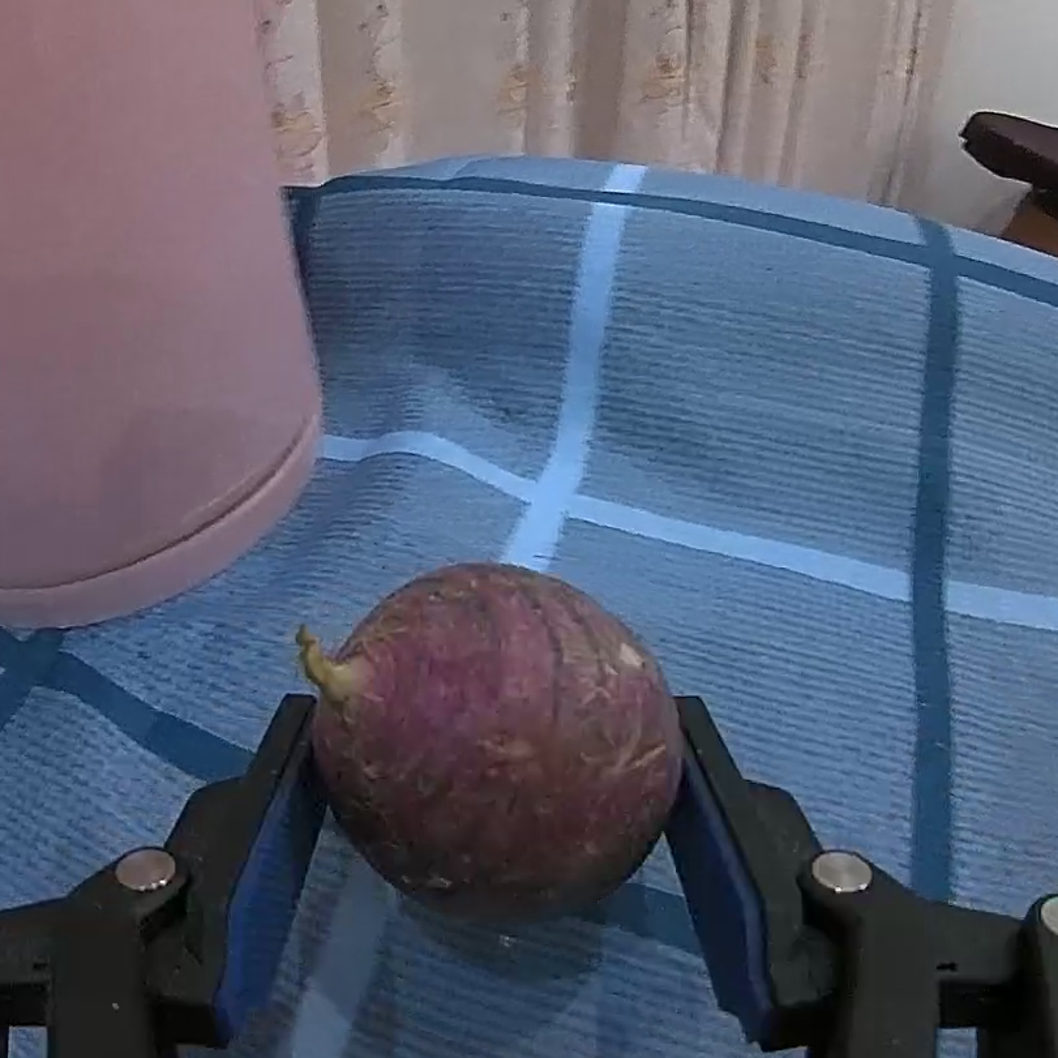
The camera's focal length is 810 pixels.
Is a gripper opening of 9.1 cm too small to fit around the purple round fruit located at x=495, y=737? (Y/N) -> N.
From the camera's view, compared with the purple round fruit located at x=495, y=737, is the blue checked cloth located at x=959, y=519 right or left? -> right
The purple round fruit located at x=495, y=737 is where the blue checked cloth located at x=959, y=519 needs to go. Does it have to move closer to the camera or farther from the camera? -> closer
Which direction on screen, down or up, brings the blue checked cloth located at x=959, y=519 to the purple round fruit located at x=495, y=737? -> down
